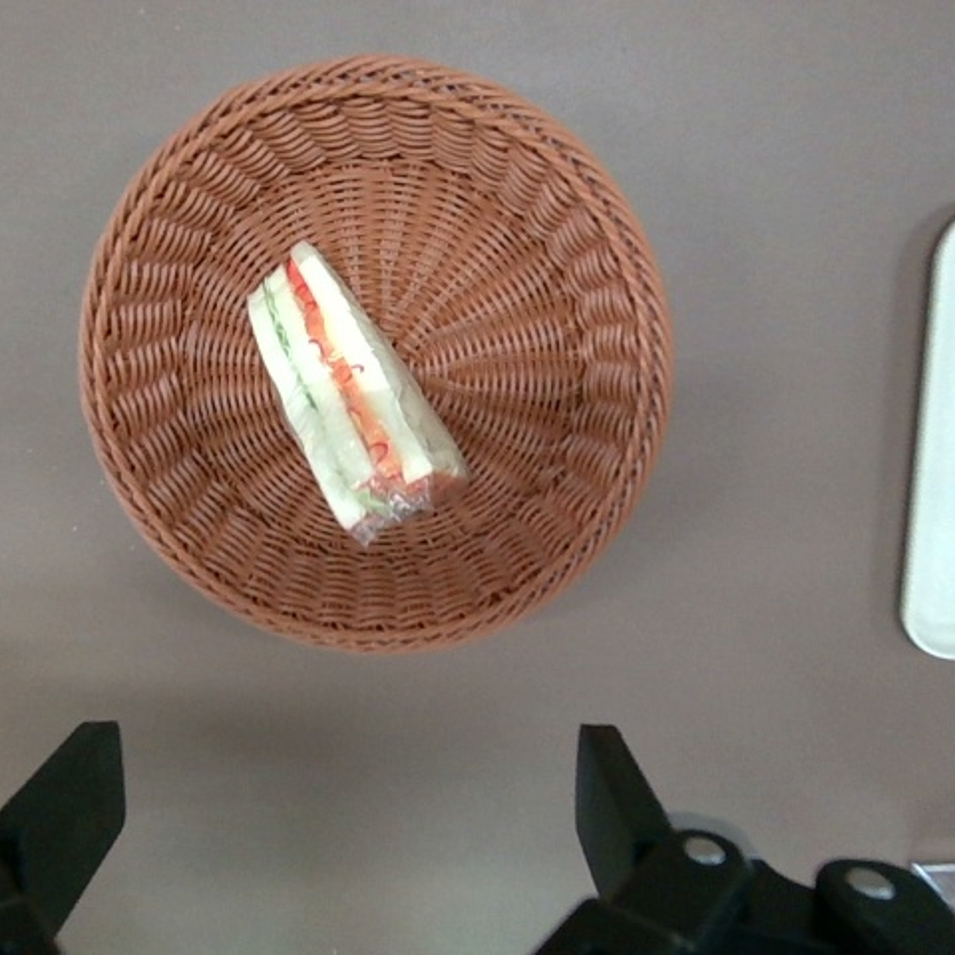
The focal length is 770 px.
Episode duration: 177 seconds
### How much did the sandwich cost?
Can't tell from the photo.

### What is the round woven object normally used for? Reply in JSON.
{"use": "holding or carrying items"}

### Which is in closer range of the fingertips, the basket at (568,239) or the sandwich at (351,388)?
the sandwich

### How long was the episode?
The episode lasted 177 seconds.

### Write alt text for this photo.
A wrapped sandwich lies in a round brown wicker basket on a grey surface, with black gripper fingers at the bottom edge.

